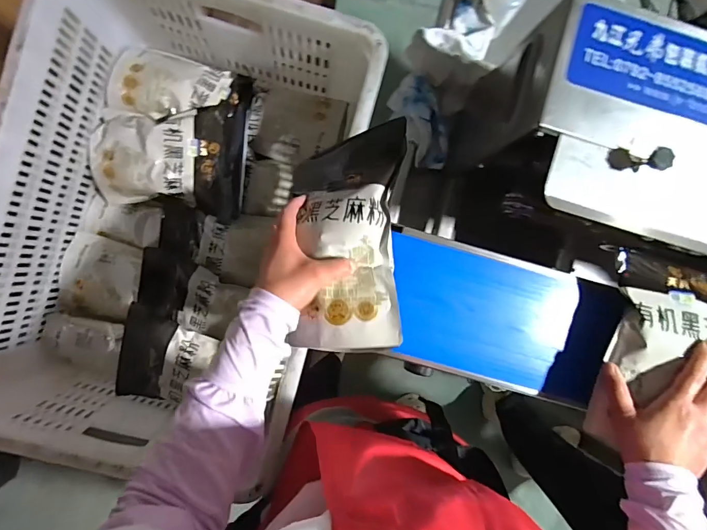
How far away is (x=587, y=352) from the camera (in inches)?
18.67

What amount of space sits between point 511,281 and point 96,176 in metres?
0.644

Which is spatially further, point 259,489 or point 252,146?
point 252,146

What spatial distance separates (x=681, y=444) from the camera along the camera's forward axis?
16.20 inches

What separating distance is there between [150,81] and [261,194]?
0.795ft

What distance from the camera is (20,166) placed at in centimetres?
49.0

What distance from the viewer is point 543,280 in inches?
19.20

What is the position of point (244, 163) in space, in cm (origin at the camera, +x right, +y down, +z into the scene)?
(-16.9, -15.7, 61.5)

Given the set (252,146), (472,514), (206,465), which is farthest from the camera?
(252,146)

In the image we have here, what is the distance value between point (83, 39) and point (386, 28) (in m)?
1.085

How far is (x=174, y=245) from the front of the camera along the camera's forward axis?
24.12 inches

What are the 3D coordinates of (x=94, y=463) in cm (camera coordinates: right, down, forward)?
(-30.9, 23.7, 46.4)

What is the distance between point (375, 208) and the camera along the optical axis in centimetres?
41.3

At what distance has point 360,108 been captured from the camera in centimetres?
50.3

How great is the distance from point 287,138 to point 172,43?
0.238m

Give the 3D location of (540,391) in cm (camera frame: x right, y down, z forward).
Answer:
(22.2, 15.2, 49.6)

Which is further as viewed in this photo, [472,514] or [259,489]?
[259,489]

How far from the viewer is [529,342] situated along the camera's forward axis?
19.75 inches

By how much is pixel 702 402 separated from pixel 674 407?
34 millimetres

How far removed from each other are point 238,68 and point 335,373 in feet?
2.836

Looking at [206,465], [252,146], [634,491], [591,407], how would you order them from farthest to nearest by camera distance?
[252,146] > [591,407] > [634,491] > [206,465]

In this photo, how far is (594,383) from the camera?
0.467 m

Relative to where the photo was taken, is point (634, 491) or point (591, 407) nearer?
point (634, 491)
